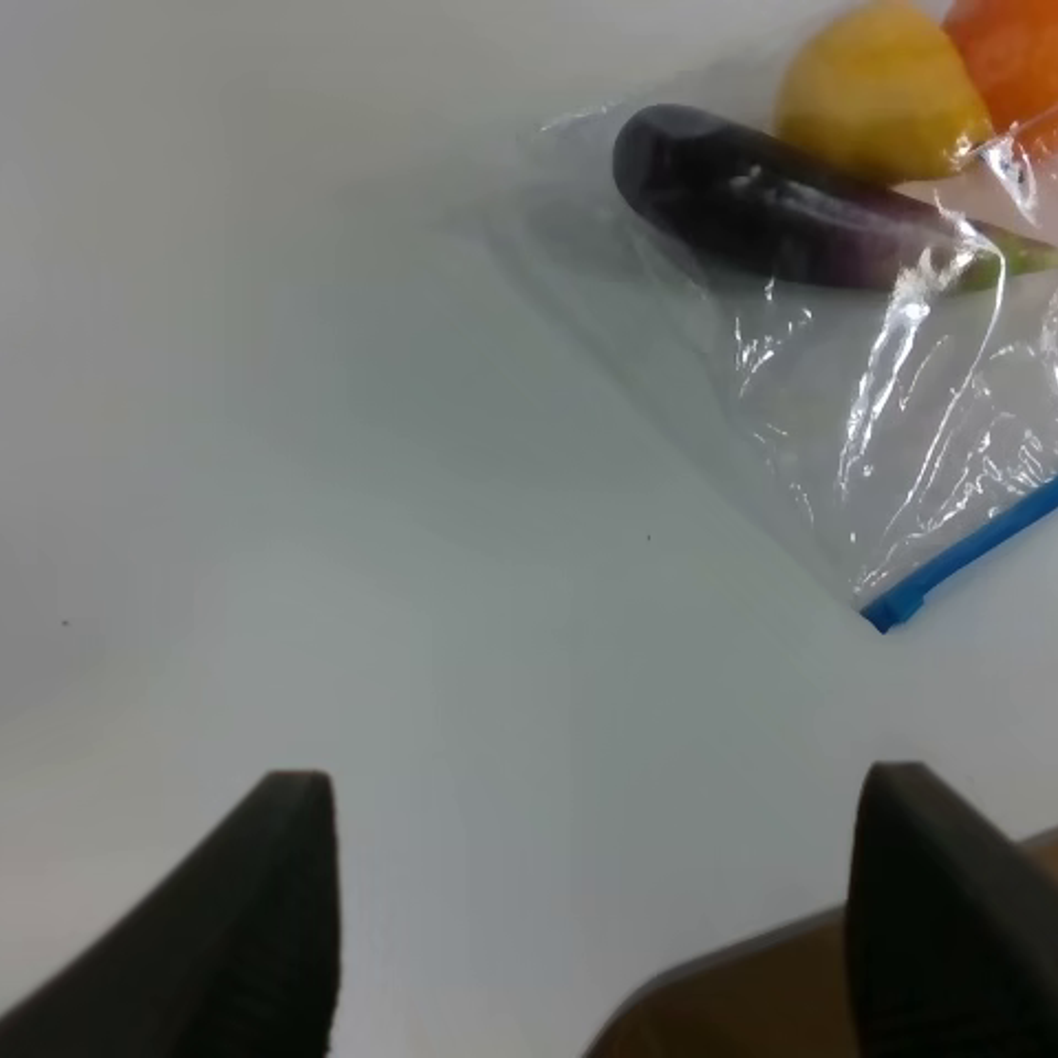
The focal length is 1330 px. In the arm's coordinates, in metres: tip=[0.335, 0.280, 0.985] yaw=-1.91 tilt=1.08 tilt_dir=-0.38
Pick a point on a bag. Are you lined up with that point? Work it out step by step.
Bag: pixel (948, 422)
Going straight down, the gripper lands: below the image
Offset right in the image: about 0.157 m
Offset up in the image: about 0.285 m
Image right, in the arm's axes = (cos(yaw), sin(yaw)) = (cos(-1.91), sin(-1.91)) = (-0.333, -0.943)
Image up, in the arm's axes = (-sin(yaw), cos(yaw)) = (0.943, -0.333)
Move = offset right * image right + offset up * image up = 0.157 * (-0.333, -0.943) + 0.285 * (0.943, -0.333) = (0.216, -0.243) m
Target = tip + move = (0.335, 0.280) + (0.216, -0.243) = (0.551, 0.037) m
Distance to move = sqrt(0.216^2 + (-0.243)^2) = 0.325 m
Lined up (within 0.02 m)? 0.325 >= 0.02, so no
